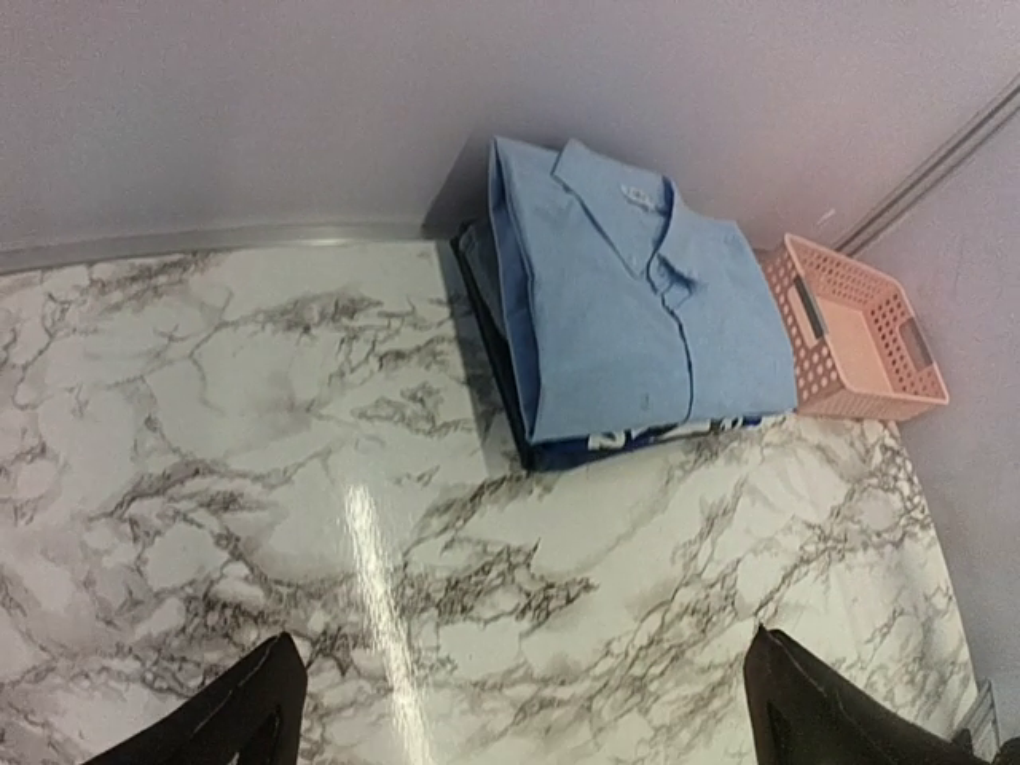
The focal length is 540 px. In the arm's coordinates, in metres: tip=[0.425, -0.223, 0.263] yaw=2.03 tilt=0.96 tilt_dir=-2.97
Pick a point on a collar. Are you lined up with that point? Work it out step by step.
Collar: pixel (596, 179)
Where the gripper would land, going straight down: (376, 652)
Gap right in the image ≈ 0.118 m
Gap up in the image ≈ 0.333 m
Image right, in the arm's axes = (cos(yaw), sin(yaw)) = (cos(2.03), sin(2.03)) = (-0.443, 0.896)
Image up, in the arm's axes = (-sin(yaw), cos(yaw)) = (-0.896, -0.443)
Move = gap right × image right + gap up × image up = 0.118 × (-0.443, 0.896) + 0.333 × (-0.896, -0.443) = (-0.351, -0.042) m
Target = tip + move = (0.425, -0.223) + (-0.351, -0.042) = (0.074, -0.265) m
Length of the move = √((-0.351)² + (-0.042)²) = 0.354 m
Lined up (within 0.02 m)? 0.354 ≥ 0.02, so no
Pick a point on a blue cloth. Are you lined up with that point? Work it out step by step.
Blue cloth: pixel (643, 322)
Where the gripper would land, going straight down: (376, 652)
Gap right in the image ≈ 0.152 m
Gap up in the image ≈ 0.216 m
Image right, in the arm's axes = (cos(yaw), sin(yaw)) = (cos(2.03), sin(2.03)) = (-0.443, 0.896)
Image up, in the arm's axes = (-sin(yaw), cos(yaw)) = (-0.896, -0.443)
Move = gap right × image right + gap up × image up = 0.152 × (-0.443, 0.896) + 0.216 × (-0.896, -0.443) = (-0.261, 0.041) m
Target = tip + move = (0.425, -0.223) + (-0.261, 0.041) = (0.164, -0.182) m
Length of the move = √((-0.261)² + 0.041²) = 0.264 m
Lined up (within 0.02 m)? 0.264 ≥ 0.02, so no
